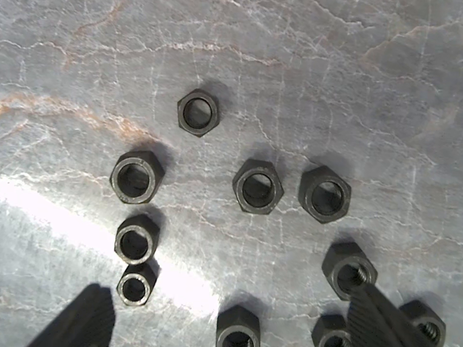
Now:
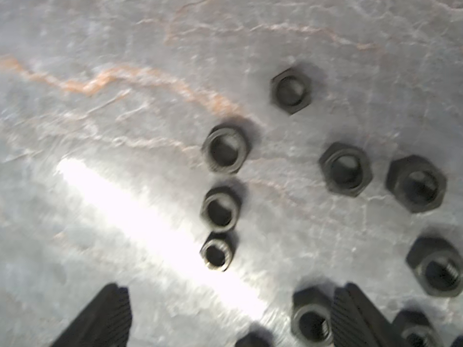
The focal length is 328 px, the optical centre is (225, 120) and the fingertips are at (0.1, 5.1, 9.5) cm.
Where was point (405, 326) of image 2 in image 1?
[324, 331]
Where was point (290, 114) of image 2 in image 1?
[201, 135]
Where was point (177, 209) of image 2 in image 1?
[89, 246]
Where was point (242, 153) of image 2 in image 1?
[153, 181]
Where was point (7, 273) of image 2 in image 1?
out of view
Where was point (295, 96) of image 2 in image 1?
[205, 117]
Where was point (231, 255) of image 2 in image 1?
[151, 285]
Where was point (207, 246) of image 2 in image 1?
[125, 280]
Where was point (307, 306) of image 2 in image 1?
[231, 327]
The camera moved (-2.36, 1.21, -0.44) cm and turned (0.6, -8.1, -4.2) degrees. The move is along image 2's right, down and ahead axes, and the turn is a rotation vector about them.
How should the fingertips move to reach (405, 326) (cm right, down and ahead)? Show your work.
Same point in image 1: (324, 331)
Lens distortion: small
Corrected for the turn = (324, 331) rotated by (-0.6, 8.1, 4.2) degrees = (361, 356)
Shift in x = 361 - 405 = -44 px
Pixels from centre = 361 - 225 = 136 px
Depth = (focal length · move right - pixels from centre · move ahead) / shift = (328 · (-2.36) - 136 · (-0.44)) / (-44) = (-774.08 - (-59.84)) / (-44) = -714.24 / (-44) = 16.2 cm
Right of the camera ≈ 8.9 cm
Down from the camera ≈ 9.5 cm
Offset = (right, down, depth) - fingertips = (8.9, 9.5, 16.2) - (0.1, 5.1, 9.5) = (8.8, 4.4, 6.7) cm
Would the fingertips close on that exact spot? no
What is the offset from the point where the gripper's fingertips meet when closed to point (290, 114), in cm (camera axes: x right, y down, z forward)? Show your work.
Same point in image 1: (201, 135)
Lens distortion: small
Corrected for the turn = (201, 135) rotated by (-0.6, 8.1, 4.2) degrees = (246, 138)
Shift in x = 246 - 290 = -44 px
Pixels from centre = 246 - 225 = 21 px
Depth = (focal length · move right - pixels from centre · move ahead) / shift = (328 · (-2.36) - 21 · (-0.44)) / (-44) = (-774.08 - (-9.24)) / (-44) = -764.84 / (-44) = 17.4 cm
Right of the camera = (x - centre x) · depth / focal length = (290 - 225) · 17.4 / 328 = 3.4 cm
Down from the camera = (y - centre y) · depth / focal length = (114 - 120) · 17.4 / 328 = -0.3 cm
Offset = (right, down, depth) - fingertips = (3.4, -0.3, 17.4) - (0.1, 5.1, 9.5) = (3.3, -5.4, 7.9) cm
Would the fingertips close on that exact spot? no
